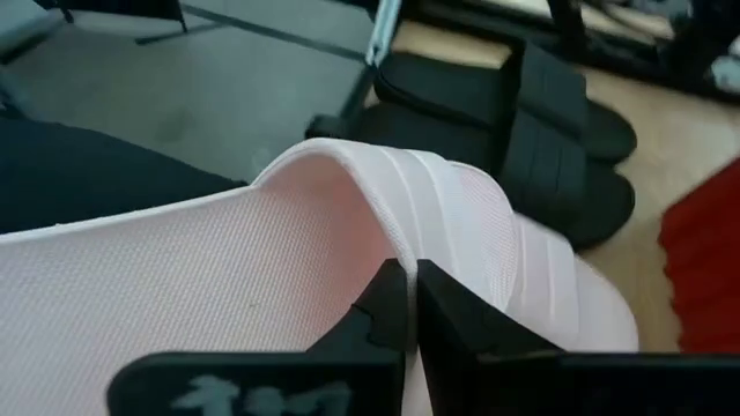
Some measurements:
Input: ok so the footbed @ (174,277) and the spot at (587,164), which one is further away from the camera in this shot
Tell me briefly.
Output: The spot at (587,164) is the farther one.
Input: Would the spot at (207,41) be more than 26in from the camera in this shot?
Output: yes
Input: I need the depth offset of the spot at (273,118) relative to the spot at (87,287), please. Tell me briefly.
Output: The spot at (273,118) sits 52.0in further back.
